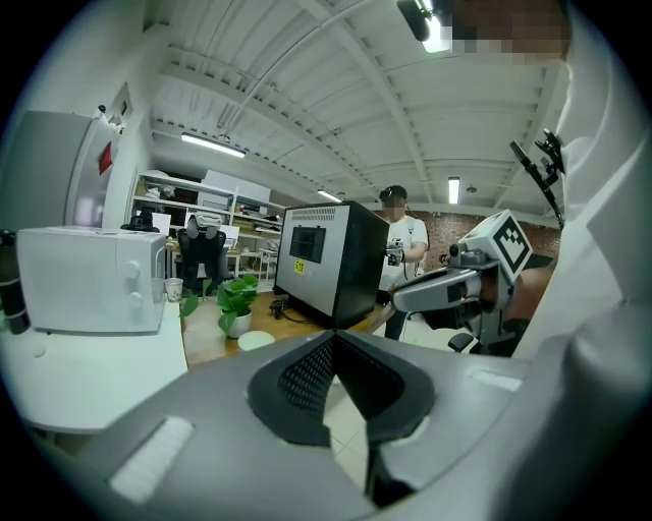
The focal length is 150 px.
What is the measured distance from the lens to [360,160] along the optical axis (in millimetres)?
2899

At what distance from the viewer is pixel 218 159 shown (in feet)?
9.230

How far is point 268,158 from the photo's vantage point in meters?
3.136

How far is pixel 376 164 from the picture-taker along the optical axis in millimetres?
2925

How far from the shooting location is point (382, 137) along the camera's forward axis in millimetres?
2082

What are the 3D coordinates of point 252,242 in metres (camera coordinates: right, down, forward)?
(-2.027, -0.444, 3.797)

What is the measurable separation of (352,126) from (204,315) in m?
2.875

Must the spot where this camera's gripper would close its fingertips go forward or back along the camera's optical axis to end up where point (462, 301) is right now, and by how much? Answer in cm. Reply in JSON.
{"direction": "forward", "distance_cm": 3.3}

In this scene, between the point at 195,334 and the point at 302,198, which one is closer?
the point at 195,334

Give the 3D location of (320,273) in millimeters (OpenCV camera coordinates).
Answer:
(-33, 52, 574)

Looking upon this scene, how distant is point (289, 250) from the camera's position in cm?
71.0

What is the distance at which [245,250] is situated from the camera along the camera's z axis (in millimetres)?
3287

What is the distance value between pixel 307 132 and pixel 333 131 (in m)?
0.455

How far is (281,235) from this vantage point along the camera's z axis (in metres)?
0.763

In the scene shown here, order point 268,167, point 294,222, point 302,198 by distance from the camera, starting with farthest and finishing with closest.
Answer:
point 302,198
point 268,167
point 294,222

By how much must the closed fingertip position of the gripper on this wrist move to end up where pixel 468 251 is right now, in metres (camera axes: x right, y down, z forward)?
(0.186, -0.064, 0.062)

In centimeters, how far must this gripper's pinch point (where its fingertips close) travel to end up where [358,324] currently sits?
61.9

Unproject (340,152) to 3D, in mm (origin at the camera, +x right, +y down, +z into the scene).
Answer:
(234, -2164, 2723)

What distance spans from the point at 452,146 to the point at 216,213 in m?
4.540

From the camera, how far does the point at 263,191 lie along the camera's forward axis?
417.2 cm

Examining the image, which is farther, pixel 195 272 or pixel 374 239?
pixel 195 272

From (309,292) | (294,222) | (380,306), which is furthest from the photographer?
(380,306)

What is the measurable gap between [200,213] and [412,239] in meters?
1.932

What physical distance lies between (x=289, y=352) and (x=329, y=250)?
48.6cm

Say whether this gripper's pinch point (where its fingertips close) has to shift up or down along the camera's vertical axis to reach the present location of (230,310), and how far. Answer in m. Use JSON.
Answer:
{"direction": "down", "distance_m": 0.107}

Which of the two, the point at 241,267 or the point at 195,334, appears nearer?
the point at 195,334

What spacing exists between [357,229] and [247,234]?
3.121 metres
